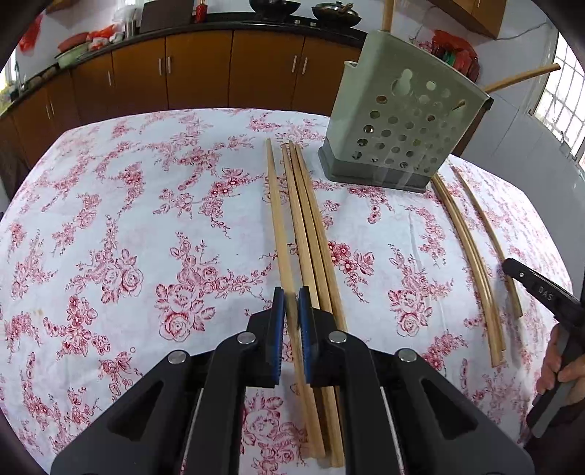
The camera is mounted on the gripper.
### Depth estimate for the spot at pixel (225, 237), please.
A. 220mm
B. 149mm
B

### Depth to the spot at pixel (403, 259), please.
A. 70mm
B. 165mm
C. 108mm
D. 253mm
B

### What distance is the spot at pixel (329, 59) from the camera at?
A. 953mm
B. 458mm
A

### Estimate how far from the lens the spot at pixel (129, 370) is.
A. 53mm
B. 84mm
B

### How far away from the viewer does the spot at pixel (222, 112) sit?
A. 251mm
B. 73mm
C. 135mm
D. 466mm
A

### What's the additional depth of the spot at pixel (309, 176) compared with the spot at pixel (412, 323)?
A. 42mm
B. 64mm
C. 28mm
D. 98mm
B

